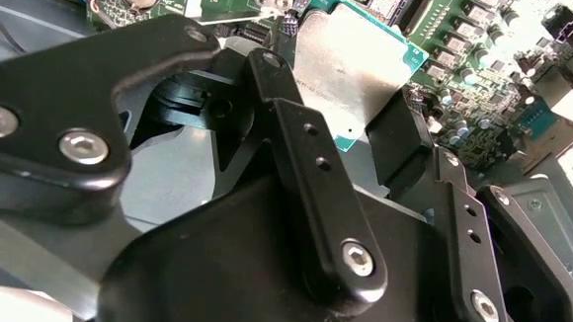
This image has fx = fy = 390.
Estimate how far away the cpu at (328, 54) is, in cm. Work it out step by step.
Real size ≈ 4.4 cm
Edge pixels: (298, 29), (385, 102)
Size in pixels = sqrt((385 - 298)^2 + (102 - 29)^2) = 114 px
Depth = focal length * real size / size in pixels = 390 * 4.4 / 114 = 15.1 cm
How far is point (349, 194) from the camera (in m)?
0.082
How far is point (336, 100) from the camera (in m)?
0.151
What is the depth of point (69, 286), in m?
0.064
